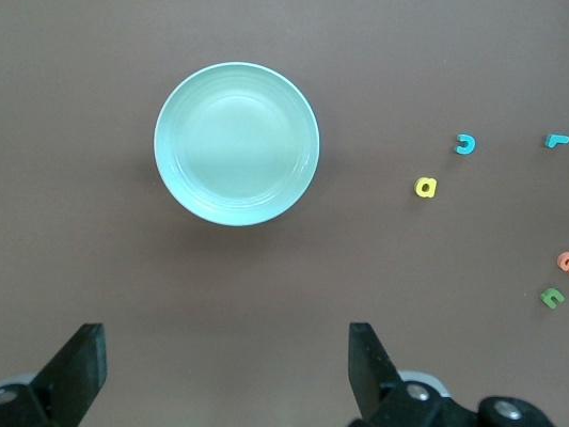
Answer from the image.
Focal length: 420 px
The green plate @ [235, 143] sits fifty-one centimetres from the camera.
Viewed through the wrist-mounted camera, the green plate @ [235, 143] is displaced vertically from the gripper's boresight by seven centimetres up.
